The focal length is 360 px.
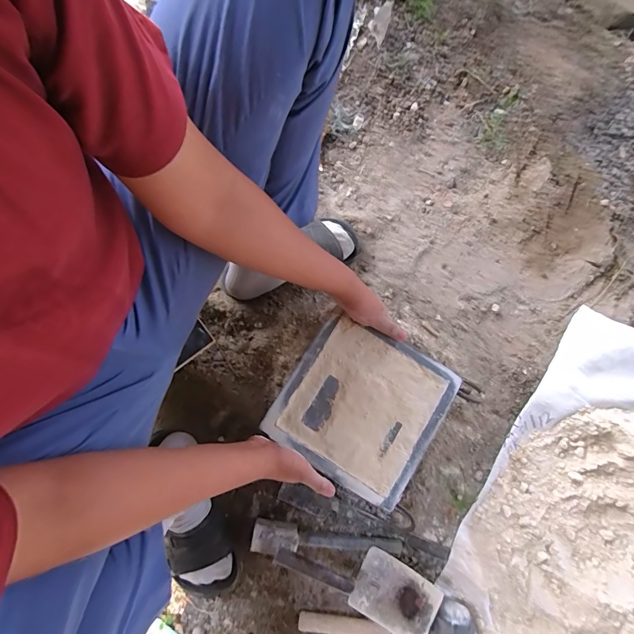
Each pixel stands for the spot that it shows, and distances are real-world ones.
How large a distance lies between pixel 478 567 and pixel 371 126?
2.969ft

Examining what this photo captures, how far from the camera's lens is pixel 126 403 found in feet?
1.34

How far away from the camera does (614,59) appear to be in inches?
34.49

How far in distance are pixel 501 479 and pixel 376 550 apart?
0.27 meters

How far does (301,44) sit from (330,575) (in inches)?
28.13

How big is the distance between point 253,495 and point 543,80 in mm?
1074

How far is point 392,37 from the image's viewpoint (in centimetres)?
81.4

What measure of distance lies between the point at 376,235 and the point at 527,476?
55.1 cm

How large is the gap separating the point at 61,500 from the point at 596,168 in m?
1.08

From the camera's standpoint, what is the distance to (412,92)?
32.25 inches

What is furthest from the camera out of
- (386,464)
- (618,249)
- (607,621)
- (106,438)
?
(618,249)

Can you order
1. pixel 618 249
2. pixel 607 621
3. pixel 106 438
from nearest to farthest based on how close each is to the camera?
1. pixel 106 438
2. pixel 607 621
3. pixel 618 249

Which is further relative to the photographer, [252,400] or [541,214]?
[541,214]

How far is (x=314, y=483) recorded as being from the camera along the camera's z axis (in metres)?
0.54

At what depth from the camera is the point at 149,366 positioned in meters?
0.42

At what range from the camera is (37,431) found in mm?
349

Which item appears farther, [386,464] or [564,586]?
[564,586]

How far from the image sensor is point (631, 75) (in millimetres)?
855

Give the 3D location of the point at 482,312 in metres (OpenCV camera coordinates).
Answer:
(0.340, -0.009, 0.742)

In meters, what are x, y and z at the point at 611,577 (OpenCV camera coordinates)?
(0.522, 0.462, 0.642)

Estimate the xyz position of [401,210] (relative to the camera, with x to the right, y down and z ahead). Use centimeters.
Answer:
(18.4, -23.1, 78.4)

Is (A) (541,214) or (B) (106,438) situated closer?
(B) (106,438)

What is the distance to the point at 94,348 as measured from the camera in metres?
0.31
